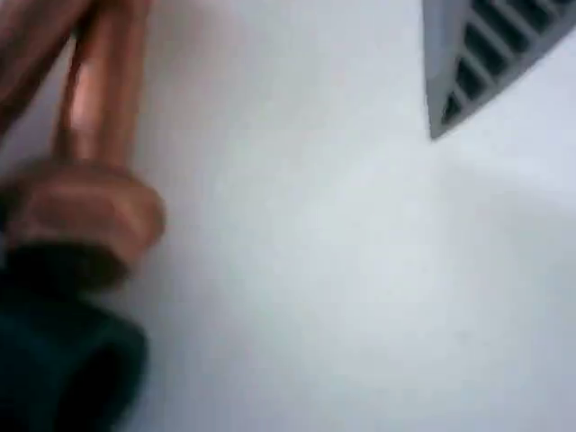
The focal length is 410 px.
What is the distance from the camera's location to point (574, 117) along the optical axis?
0.108 meters

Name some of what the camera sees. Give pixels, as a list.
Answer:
- bolt shaft (94, 90)
- black sleeve (54, 361)
